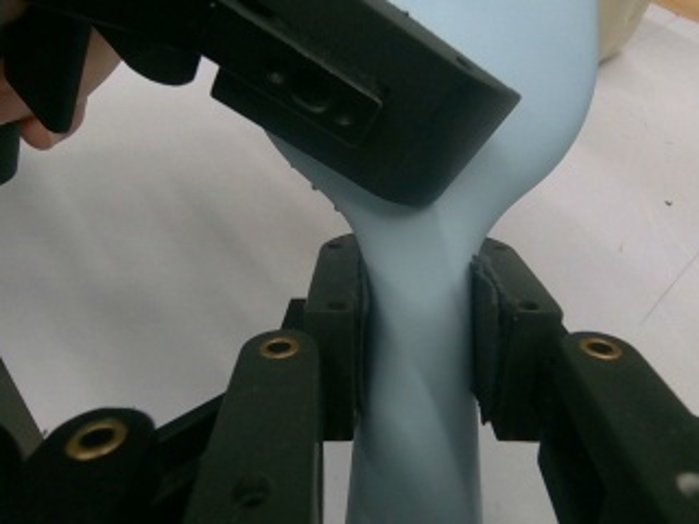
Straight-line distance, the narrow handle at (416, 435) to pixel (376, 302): 1.0 inches.
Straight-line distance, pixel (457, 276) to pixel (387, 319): 0.6 inches.
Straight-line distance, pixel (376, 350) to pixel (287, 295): 4.9 inches.
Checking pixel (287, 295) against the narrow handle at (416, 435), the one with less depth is the narrow handle at (416, 435).
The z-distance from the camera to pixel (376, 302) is 3.6 inches.
